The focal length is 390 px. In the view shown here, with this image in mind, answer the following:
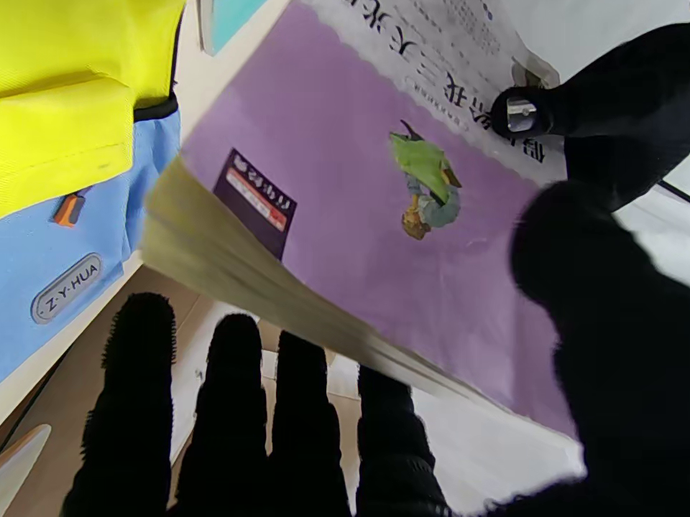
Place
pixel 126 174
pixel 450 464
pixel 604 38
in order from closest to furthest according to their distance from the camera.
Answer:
pixel 126 174 < pixel 450 464 < pixel 604 38

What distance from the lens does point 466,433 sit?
549 millimetres

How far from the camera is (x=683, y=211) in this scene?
0.925 meters

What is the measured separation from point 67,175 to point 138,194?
0.089 metres

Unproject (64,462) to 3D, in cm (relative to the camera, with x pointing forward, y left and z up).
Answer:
(43.1, 32.1, -23.4)

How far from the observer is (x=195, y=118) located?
381mm

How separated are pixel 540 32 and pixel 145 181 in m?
0.942

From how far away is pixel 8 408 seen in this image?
35.4 centimetres

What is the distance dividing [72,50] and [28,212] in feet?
0.283

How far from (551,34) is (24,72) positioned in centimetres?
101.4

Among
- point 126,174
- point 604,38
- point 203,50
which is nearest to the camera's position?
point 126,174

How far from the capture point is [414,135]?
0.164 metres

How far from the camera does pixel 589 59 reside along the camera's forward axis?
2.871 ft

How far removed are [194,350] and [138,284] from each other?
126 millimetres

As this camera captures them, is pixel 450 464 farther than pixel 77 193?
Yes

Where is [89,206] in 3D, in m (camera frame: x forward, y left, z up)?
(0.237, 0.159, 0.033)

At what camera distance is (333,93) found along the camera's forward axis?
148 millimetres

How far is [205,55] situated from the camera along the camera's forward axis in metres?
0.342

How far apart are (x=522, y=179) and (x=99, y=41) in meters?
0.213

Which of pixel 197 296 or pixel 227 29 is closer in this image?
pixel 227 29

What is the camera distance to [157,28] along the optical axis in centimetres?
21.7

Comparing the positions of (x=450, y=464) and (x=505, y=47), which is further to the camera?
(x=450, y=464)

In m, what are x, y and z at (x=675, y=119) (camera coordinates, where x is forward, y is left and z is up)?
(0.181, -0.149, 0.062)
